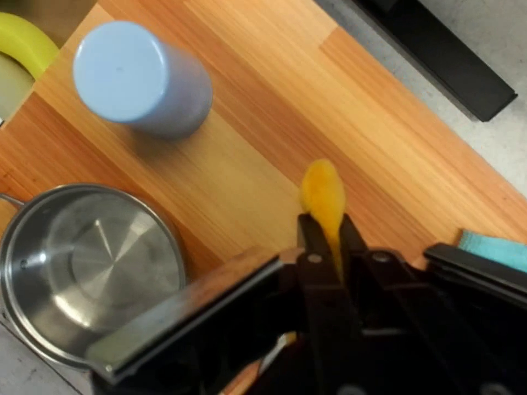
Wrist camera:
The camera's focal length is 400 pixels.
To set a cup down as far from the upturned cup as possible, which side of the image should it go on, right or left?
A) right
B) left

A)

Ranked by vertical place in the image, with rank 1 nearest the top edge, which of the upturned cup or the carrot has the lower-numbered rank?
A) the carrot
B) the upturned cup

B)

If I tell someone standing where the camera is to look right of the carrot to find the upturned cup, is that correct advice?
A) no
B) yes

A)

Cropping away the upper part of the picture bit by bit, which of the carrot or the upturned cup is the last to remain?
A) the carrot
B) the upturned cup

A)

As a diptych made by cutting this image in two, which panel shows the part of the pot at [91, 269], right or left?
A) left
B) right

A)

